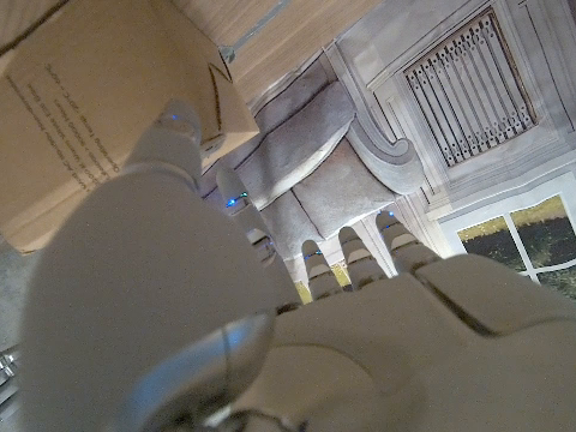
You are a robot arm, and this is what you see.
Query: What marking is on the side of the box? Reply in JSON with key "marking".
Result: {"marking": "lines of small printed text"}
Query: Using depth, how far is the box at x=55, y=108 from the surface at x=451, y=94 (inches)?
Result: 21.3
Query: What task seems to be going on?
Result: Robot hand reaching near a box
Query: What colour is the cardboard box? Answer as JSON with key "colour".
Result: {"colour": "brown"}
